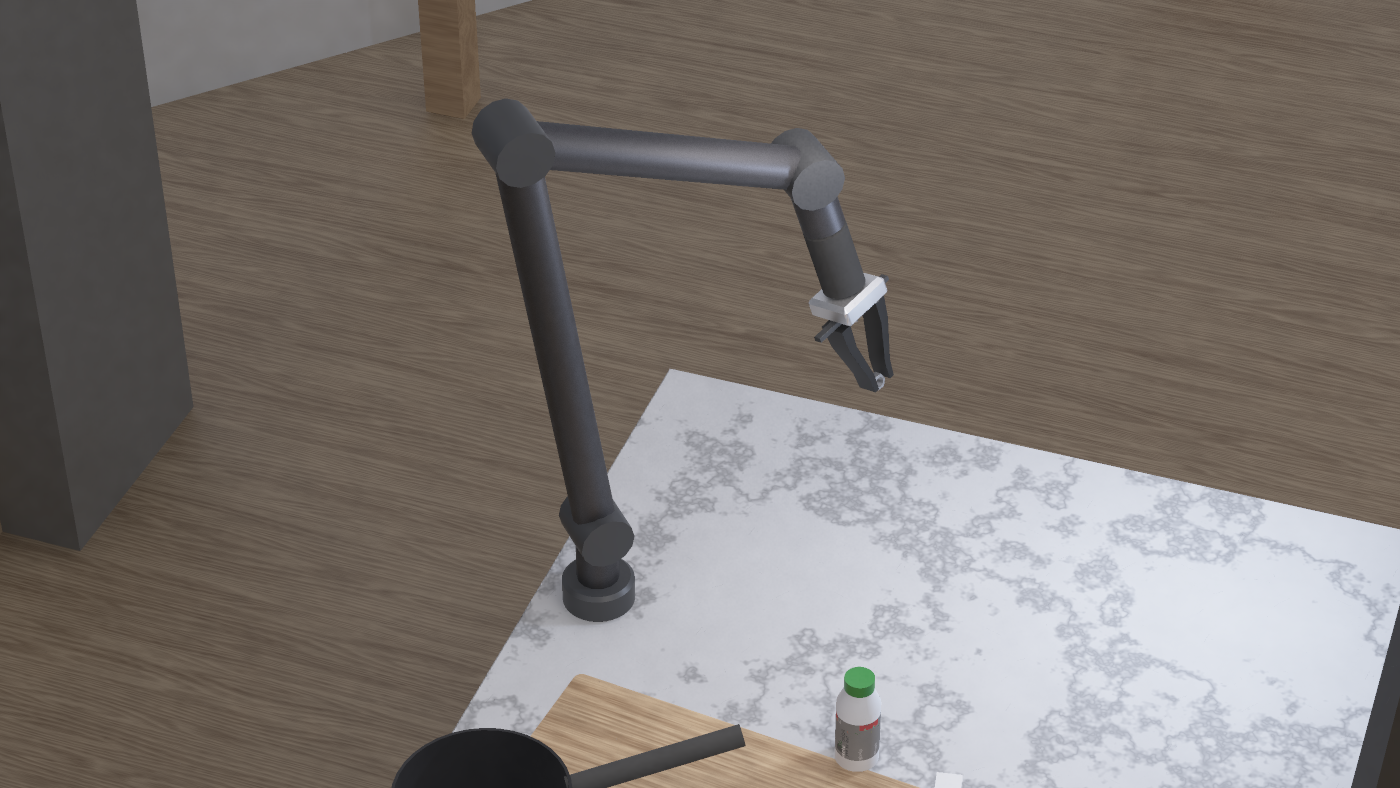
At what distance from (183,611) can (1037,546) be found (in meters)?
1.464

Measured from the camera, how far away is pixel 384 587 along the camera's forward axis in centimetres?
423.6

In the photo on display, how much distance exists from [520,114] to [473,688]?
4.861ft

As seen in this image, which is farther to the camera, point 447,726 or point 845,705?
point 447,726

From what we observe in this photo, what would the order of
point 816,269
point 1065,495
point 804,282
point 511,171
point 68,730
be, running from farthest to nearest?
point 804,282 > point 68,730 > point 1065,495 > point 816,269 > point 511,171

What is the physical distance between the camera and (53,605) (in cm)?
421.1

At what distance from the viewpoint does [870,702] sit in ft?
9.561

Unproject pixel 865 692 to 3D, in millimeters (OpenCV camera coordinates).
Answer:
(160, 288, 2905)

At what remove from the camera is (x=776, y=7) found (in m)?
5.448

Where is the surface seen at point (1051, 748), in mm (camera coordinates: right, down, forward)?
(348, 351, 2986)

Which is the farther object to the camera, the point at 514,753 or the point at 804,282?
the point at 804,282

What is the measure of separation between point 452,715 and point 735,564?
0.947 m

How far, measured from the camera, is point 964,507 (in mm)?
3272

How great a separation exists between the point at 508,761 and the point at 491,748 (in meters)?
0.022

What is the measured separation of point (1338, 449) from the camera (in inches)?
175.71

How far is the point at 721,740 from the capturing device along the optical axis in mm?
2828

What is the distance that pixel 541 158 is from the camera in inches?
108.29
